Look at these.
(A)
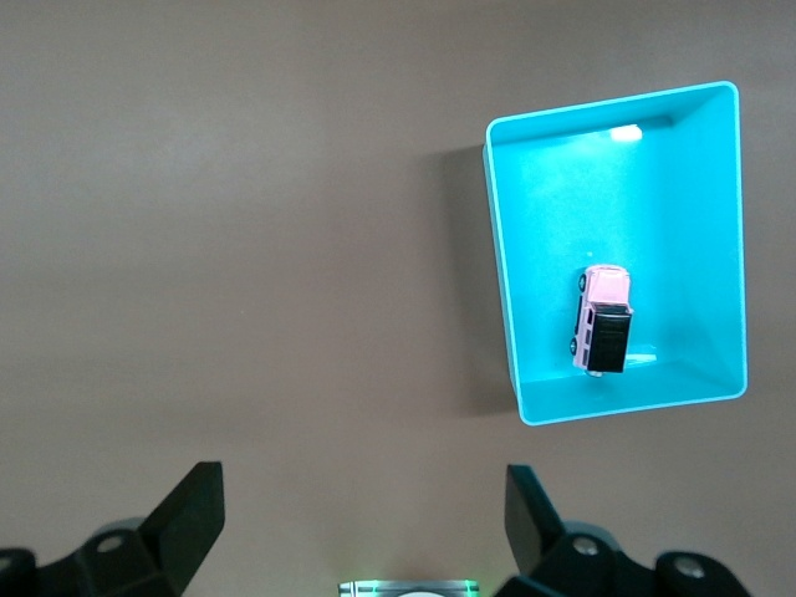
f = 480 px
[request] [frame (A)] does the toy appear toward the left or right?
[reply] Right.
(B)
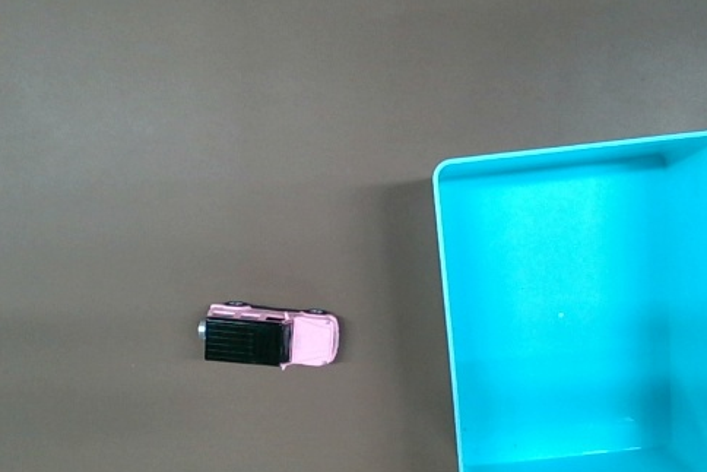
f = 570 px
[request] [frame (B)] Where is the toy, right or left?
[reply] Left.
